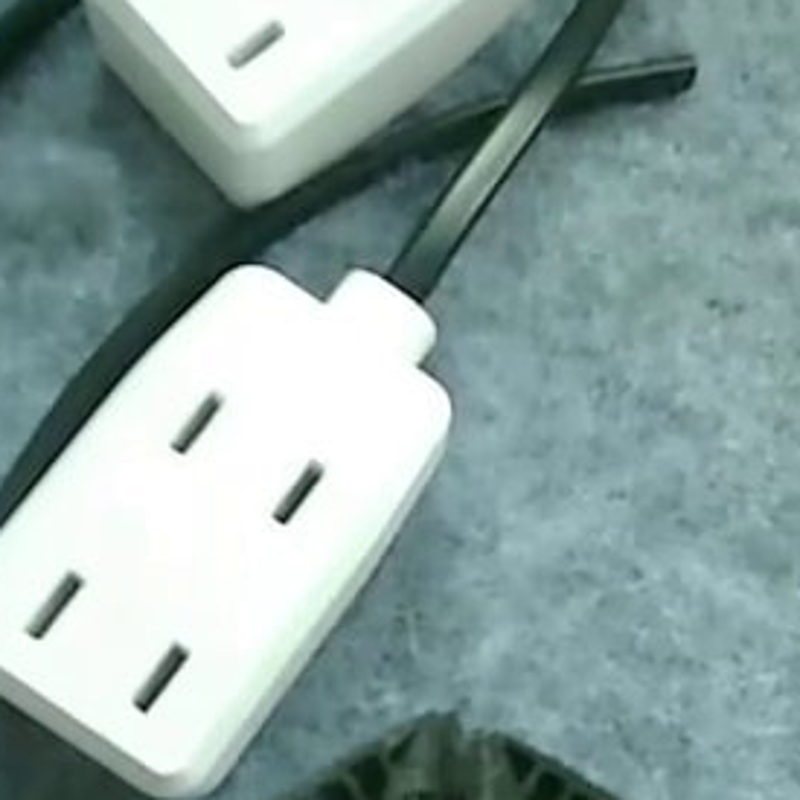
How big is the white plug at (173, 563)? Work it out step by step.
Physical size ≈ 5.7 cm
Edge pixels: (52, 731), (380, 279)
Apparent size = √((380 - 52)² + (731 - 279)²) = 558 px
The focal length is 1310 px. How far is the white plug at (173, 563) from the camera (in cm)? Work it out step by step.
Distance from the camera = focal length × physical size / apparent size = 1310 × 5.7 / 558 = 13.4 cm
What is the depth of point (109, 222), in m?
0.150
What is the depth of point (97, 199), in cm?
15.0
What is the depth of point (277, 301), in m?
0.133
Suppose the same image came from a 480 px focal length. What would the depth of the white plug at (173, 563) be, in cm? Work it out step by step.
Distance from the camera = focal length × physical size / apparent size = 480 × 5.7 / 558 = 4.9 cm
